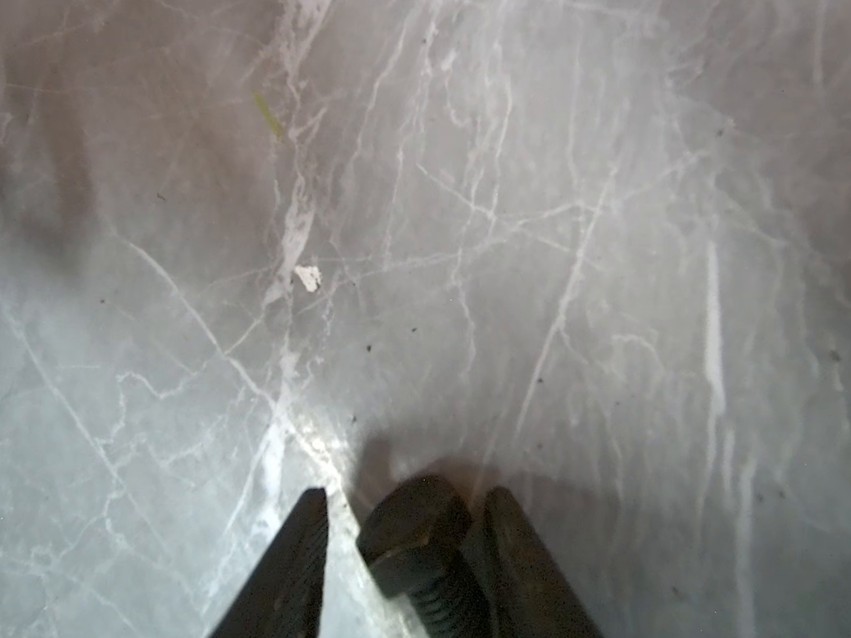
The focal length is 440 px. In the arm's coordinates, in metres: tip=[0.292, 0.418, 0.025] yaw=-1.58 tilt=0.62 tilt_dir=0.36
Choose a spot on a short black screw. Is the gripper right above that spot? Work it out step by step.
Short black screw: at (416, 532)
Spot straight below the gripper: (399, 511)
Offset right in the image ≈ 0.006 m
Offset up in the image ≈ 0.001 m
Image right, in the arm's axes = (cos(yaw), sin(yaw)) = (cos(-1.58), sin(-1.58)) = (-0.009, -1.000)
Image up, in the arm's axes = (-sin(yaw), cos(yaw)) = (1.000, -0.009)
Move = offset right × image right + offset up × image up = 0.006 × (-0.009, -1.000) + 0.001 × (1.000, -0.009) = (0.001, -0.006) m
Goal = tip + move = (0.292, 0.418) + (0.001, -0.006) = (0.293, 0.412) m
Length of the move = √(0.001² + (-0.006)²) = 0.006 m
Lined up (within 0.02 m)? 0.006 < 0.02, so yes
